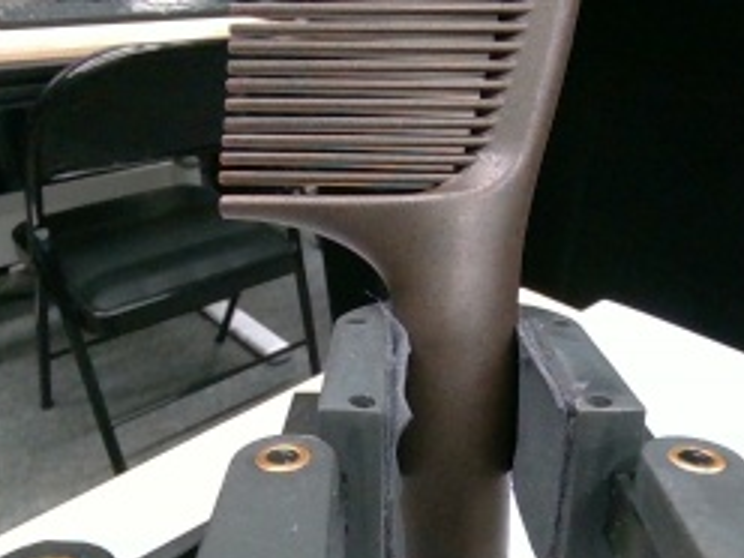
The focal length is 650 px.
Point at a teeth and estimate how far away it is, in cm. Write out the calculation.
Pixel: (370, 79)
Edge pixels: (229, 96), (502, 96)
Span in the image = 502 − 229 = 273 px
Real span ≈ 4.0 cm
Distance from the camera = focal length × real span / span in the image = 650 × 4.0 / 273 = 9.5 cm
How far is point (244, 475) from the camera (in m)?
0.071
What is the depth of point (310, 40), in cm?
9.3
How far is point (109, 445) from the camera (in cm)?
113.3
